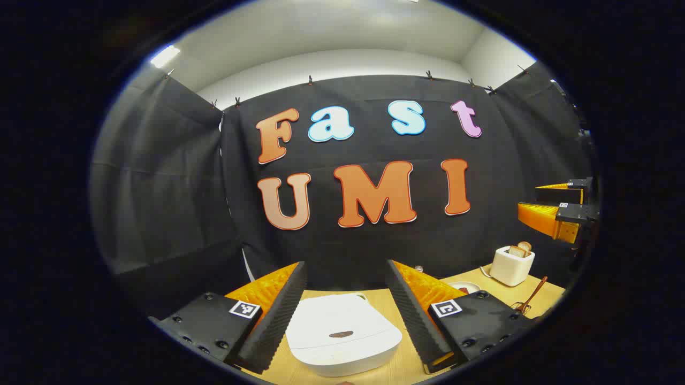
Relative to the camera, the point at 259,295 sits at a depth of 0.080 meters.
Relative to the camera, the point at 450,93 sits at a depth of 0.691 meters.
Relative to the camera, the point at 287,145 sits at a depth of 0.824 meters.
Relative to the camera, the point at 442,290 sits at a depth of 0.080 meters.
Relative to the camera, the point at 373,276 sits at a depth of 0.753 meters.
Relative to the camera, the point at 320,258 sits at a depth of 0.803 meters.
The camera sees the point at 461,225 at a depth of 0.667 meters.
